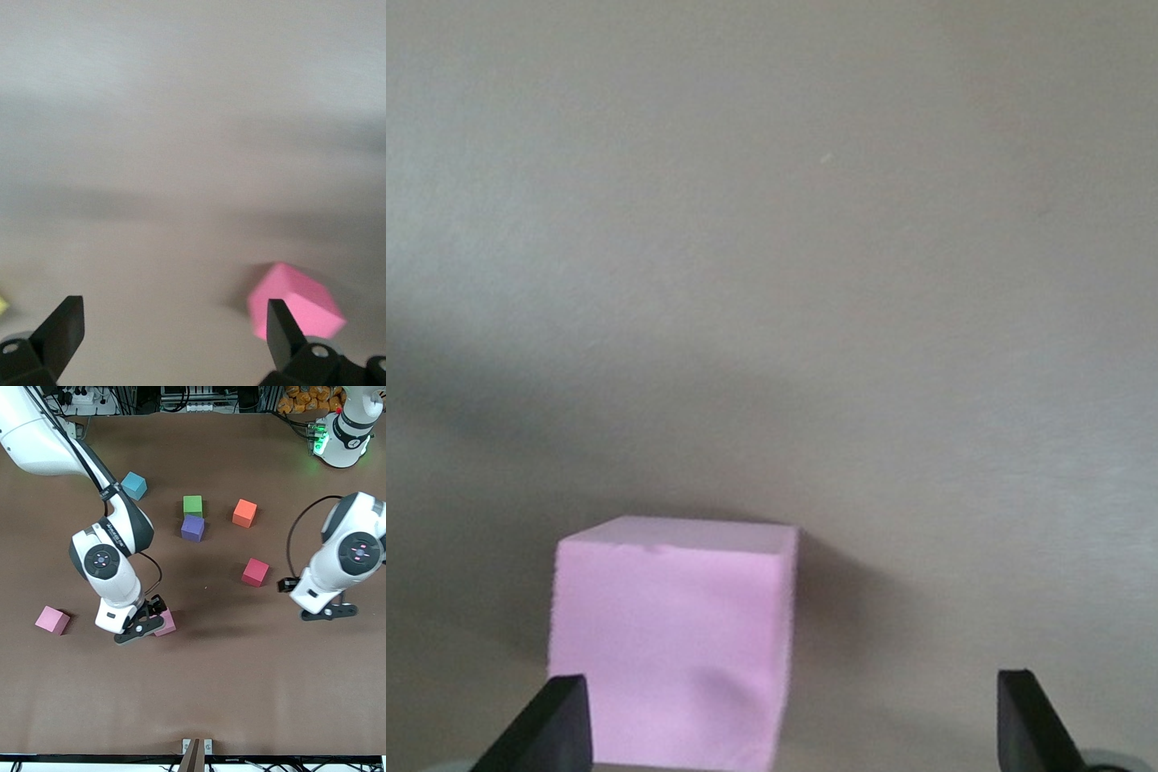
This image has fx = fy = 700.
L/R of the pink block seen at x=677, y=641 w.r.t. gripper: Left
